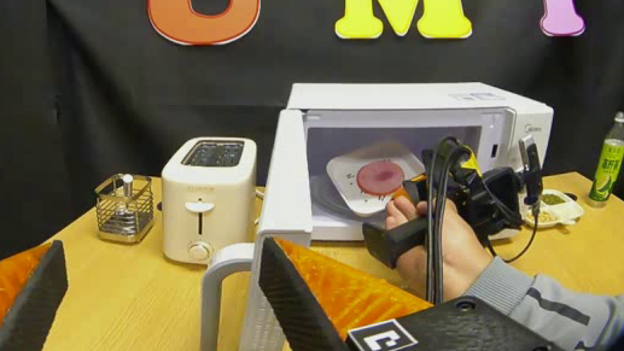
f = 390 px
Compute the depth of pixel (292, 10) in camera coordinates. Tell me briefly.
=> 79.0 cm from the camera.
Now determine: pixel (452, 275) or pixel (111, 338), which is farther from the camera? Tell me briefly.
=> Pixel (111, 338) is farther.
Need the closer of pixel (68, 211) and pixel (124, 309) to the camera. Tell me briefly.
=> Pixel (124, 309) is nearer.
Which is nearer in depth, pixel (199, 130) or pixel (310, 87)? Tell me briefly.
=> The closer one is pixel (310, 87).
I want to know how far pixel (452, 275) is from pixel (292, 10). Tell me briefly.
=> Somewhere around 72.5 cm.
Could you tell me how far apart pixel (68, 211) and pixel (310, 87) really are? Tell me briefly.
=> Around 71.2 cm.
